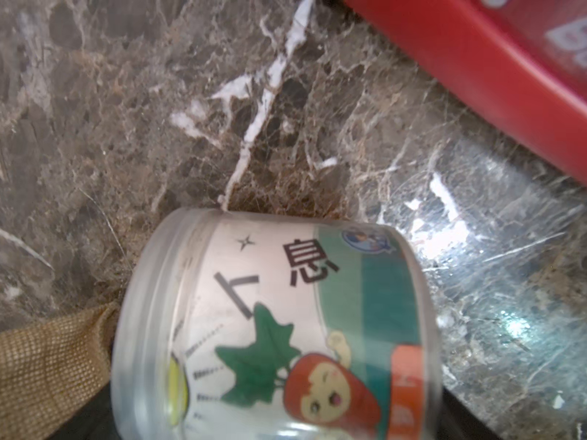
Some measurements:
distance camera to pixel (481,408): 17.9 cm
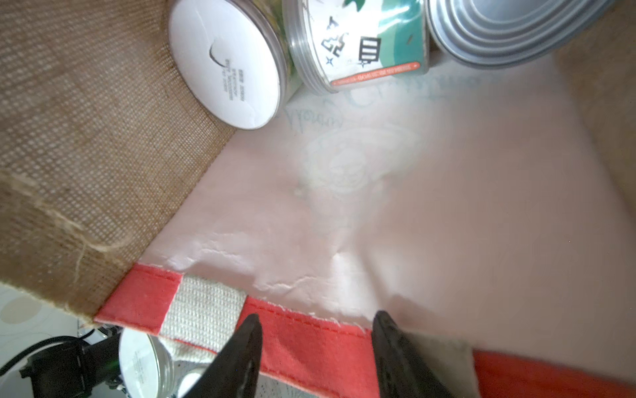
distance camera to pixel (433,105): 12.2 cm
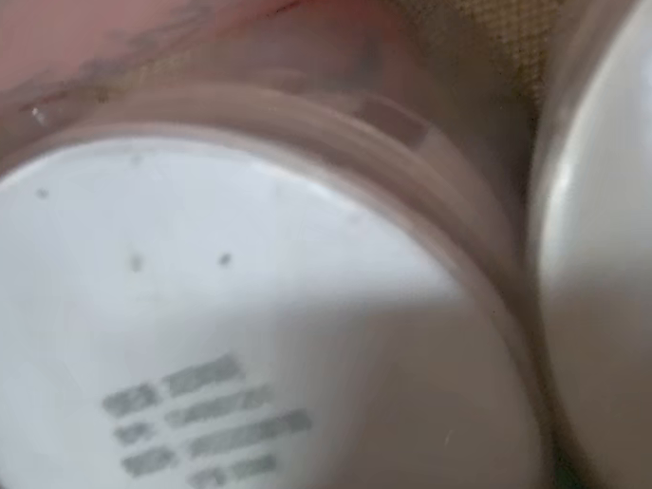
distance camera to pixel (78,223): 8.1 cm
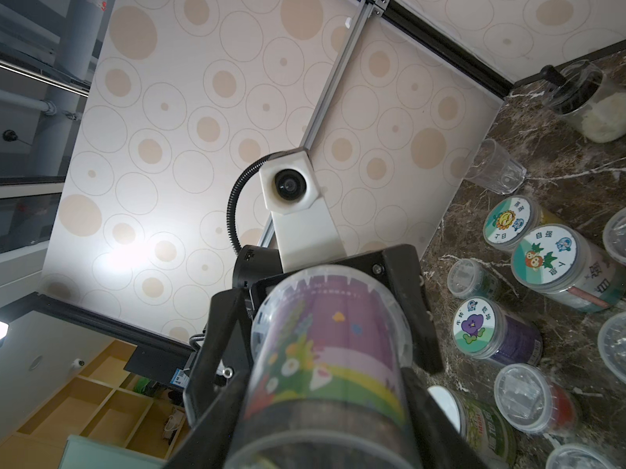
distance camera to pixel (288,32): 64.9 cm
